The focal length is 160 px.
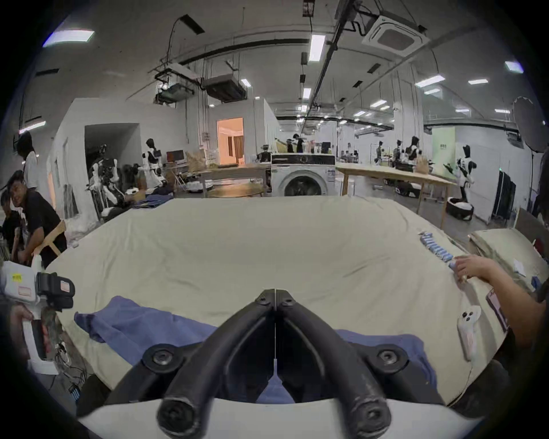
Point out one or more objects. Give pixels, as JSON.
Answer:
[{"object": "shirt", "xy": [143, 323]}]

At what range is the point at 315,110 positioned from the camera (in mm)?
6582

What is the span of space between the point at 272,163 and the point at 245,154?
5.23 m

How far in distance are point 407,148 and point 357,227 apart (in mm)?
4233

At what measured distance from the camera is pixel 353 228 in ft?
1.98

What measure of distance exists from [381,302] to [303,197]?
0.83 meters

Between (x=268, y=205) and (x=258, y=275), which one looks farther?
(x=268, y=205)

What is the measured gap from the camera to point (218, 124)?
221.64 inches

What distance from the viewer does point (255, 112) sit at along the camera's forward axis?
5355 millimetres

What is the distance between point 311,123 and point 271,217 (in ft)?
25.08

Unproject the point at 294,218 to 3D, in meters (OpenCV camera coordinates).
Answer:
(0.091, -0.007, 0.722)

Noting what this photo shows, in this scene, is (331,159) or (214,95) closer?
(331,159)

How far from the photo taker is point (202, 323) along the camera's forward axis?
0.809 ft

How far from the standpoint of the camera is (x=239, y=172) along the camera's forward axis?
1.58m

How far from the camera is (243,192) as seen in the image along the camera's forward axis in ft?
5.86

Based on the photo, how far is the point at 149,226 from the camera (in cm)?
65.6

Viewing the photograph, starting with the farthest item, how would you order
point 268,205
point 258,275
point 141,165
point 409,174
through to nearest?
point 141,165 → point 409,174 → point 268,205 → point 258,275

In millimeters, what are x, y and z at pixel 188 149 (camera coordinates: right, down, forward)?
(-3345, -2711, 5342)
